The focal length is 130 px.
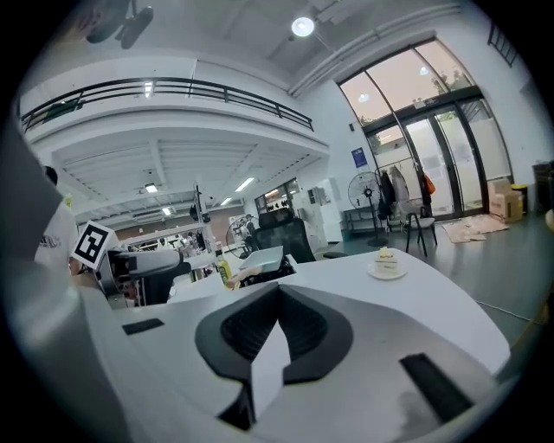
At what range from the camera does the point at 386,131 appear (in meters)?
2.305

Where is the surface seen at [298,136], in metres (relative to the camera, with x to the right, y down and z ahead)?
(0.470, -1.837, 2.614)

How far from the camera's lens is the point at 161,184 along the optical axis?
8.577 feet

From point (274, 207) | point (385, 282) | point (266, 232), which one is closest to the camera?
point (385, 282)

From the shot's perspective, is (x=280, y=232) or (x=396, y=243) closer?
(x=280, y=232)

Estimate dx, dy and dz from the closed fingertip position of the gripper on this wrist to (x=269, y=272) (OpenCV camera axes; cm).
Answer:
(-2.1, 15.2, 36.2)

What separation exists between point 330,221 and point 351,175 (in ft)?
4.411

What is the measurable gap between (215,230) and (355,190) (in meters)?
4.959

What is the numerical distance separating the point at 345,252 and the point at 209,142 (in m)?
3.420

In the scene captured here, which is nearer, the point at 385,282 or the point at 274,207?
the point at 385,282

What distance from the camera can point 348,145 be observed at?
2.958 metres

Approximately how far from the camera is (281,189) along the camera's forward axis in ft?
17.170

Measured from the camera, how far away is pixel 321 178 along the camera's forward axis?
3795 millimetres

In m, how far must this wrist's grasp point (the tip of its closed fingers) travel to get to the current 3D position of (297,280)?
0.334

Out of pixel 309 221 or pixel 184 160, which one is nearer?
pixel 184 160

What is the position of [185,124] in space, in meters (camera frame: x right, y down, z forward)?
(-1.199, -1.240, 1.281)

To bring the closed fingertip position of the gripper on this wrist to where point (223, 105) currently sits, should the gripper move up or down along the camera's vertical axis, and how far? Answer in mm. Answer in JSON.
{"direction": "up", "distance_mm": 1735}

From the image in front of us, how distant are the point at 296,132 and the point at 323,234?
2.716 meters

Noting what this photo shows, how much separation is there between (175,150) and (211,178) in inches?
71.95

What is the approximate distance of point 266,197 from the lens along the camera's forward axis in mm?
5495

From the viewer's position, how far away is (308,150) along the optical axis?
116.93 inches

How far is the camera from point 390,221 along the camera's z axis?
2534 mm

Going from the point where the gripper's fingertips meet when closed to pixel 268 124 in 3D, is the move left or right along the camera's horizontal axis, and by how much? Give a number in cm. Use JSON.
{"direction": "left", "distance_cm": 14.7}

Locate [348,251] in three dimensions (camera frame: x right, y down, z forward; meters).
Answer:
(1.433, 0.661, 2.399)

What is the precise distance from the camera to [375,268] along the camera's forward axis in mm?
397

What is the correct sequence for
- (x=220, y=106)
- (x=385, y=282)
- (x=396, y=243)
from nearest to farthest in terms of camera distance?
(x=385, y=282) < (x=220, y=106) < (x=396, y=243)

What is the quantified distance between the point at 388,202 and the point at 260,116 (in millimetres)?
3132
